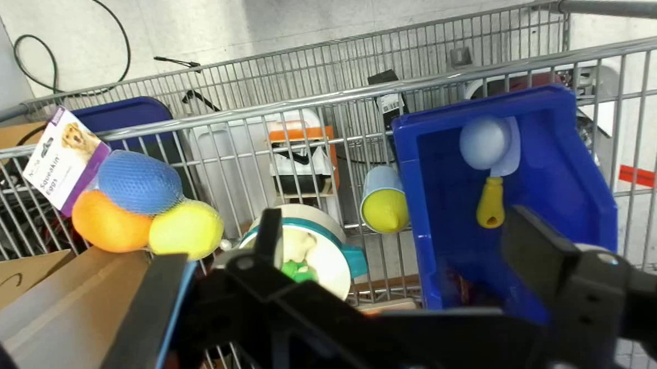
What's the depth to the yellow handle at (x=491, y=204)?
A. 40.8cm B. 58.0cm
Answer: A. 40.8cm
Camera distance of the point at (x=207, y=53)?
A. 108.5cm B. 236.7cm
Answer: A. 108.5cm
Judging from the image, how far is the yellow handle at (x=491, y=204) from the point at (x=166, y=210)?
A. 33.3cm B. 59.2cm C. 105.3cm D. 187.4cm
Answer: A. 33.3cm
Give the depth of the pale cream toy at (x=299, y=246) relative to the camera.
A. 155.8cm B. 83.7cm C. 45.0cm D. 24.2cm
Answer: C. 45.0cm
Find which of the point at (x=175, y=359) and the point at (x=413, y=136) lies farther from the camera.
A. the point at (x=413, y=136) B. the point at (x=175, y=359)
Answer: A. the point at (x=413, y=136)
